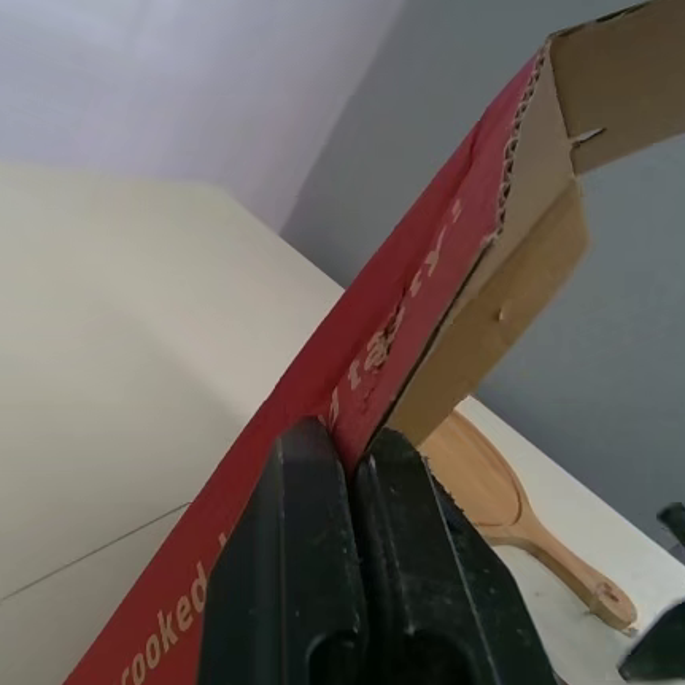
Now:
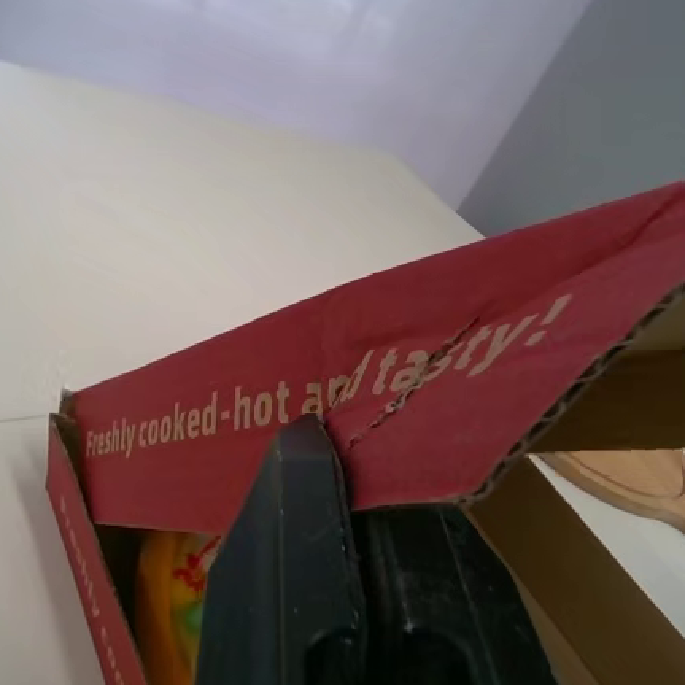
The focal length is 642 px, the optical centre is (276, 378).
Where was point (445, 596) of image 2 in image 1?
on the gripper
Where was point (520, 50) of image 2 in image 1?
[324, 75]
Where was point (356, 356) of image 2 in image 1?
moved
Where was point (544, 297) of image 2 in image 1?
on the gripper
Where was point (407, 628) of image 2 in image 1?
on the gripper
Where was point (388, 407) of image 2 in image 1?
on the gripper
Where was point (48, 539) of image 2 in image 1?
out of view
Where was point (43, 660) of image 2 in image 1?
out of view
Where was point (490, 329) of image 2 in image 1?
on the gripper
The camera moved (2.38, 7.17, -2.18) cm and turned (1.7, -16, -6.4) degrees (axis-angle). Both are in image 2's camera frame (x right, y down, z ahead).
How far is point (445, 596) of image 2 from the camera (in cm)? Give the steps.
In image 1: it moves with the camera, so can't triangulate
Depth by eye: about 6.1 cm
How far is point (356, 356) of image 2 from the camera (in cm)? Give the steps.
In image 1: it moved, so can't triangulate
Depth by eye: about 10.0 cm
